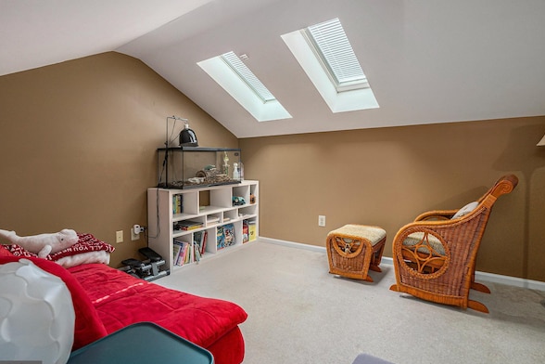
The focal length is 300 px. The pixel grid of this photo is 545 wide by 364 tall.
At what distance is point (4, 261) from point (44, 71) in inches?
80.8

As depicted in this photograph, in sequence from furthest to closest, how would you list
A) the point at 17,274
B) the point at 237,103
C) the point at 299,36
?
the point at 237,103, the point at 299,36, the point at 17,274

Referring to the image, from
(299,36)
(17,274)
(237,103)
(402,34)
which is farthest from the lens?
(237,103)

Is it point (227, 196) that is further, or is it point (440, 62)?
point (227, 196)

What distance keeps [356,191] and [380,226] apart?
48cm

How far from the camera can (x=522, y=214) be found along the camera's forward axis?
8.98 feet

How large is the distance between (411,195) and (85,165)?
129 inches

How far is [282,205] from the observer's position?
4.17 m

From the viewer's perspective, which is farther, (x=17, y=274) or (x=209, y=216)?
(x=209, y=216)

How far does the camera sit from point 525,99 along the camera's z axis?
2.52 metres

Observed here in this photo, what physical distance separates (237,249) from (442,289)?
2.42 m

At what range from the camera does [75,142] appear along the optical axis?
271 centimetres

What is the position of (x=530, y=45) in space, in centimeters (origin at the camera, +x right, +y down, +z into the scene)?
(180, -94, 208)

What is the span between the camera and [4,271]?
0.66 meters

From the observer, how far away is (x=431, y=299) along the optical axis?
95.5 inches

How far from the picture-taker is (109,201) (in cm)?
299

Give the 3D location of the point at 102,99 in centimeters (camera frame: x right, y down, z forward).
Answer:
(-163, -79, 290)

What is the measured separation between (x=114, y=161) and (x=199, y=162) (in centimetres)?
90

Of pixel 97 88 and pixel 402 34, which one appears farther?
pixel 97 88

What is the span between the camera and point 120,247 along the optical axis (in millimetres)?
3091

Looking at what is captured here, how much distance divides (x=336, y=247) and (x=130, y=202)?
2.18 meters

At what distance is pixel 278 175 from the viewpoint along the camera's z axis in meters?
4.19

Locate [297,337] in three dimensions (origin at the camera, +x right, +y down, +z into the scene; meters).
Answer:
(0.17, 1.03, 1.98)
